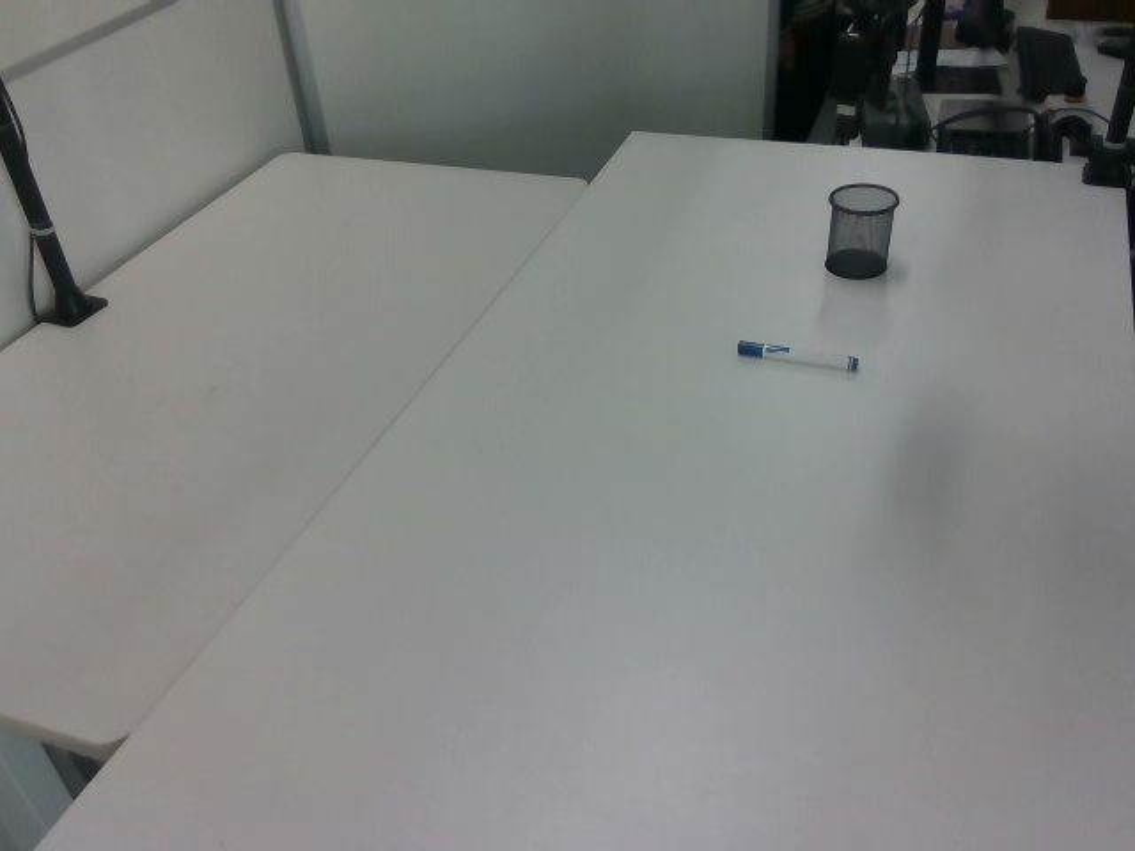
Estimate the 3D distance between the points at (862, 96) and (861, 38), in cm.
5.7
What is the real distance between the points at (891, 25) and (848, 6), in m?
0.058
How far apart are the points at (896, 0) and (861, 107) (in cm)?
9.6
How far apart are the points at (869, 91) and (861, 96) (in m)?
0.119
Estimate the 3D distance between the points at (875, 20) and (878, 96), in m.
0.129
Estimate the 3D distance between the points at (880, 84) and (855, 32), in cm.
12.2
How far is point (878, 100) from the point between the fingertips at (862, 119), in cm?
4.4
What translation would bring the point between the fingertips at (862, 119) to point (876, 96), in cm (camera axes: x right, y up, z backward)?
2.1, 3.0, -2.4
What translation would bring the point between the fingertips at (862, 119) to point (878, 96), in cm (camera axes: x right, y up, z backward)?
2.2, 3.0, -2.4
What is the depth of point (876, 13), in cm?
96.4
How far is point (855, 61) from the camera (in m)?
0.964
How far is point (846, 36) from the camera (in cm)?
96.0
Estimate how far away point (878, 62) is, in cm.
99.0
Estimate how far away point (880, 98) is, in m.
1.088
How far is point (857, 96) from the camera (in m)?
0.978
